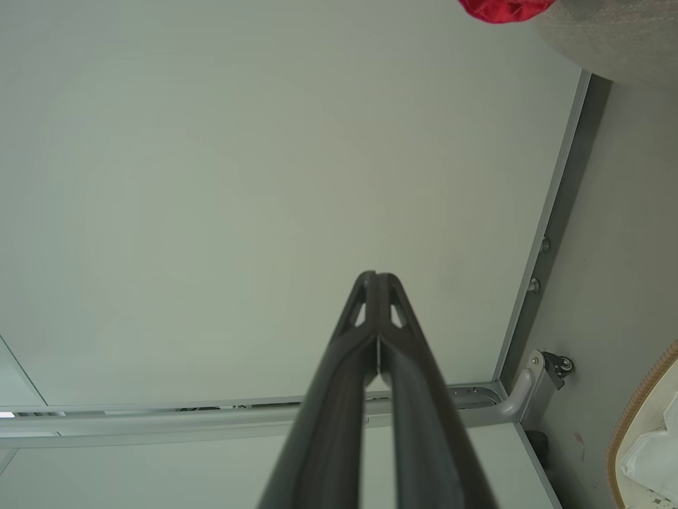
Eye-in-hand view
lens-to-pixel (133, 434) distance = 32.3 inches.
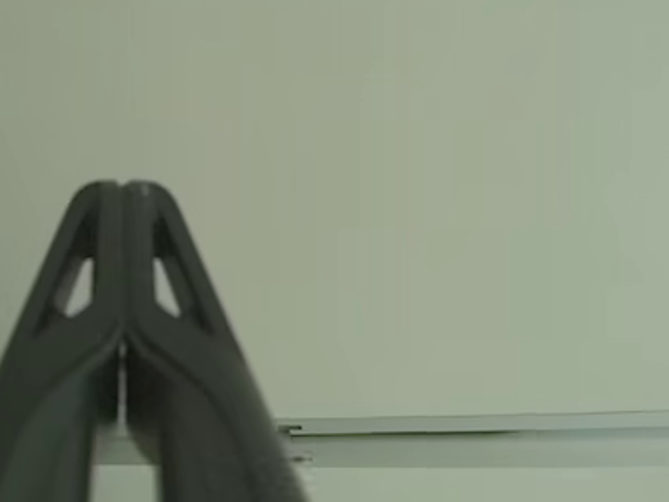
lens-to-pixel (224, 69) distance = 24.6 inches.
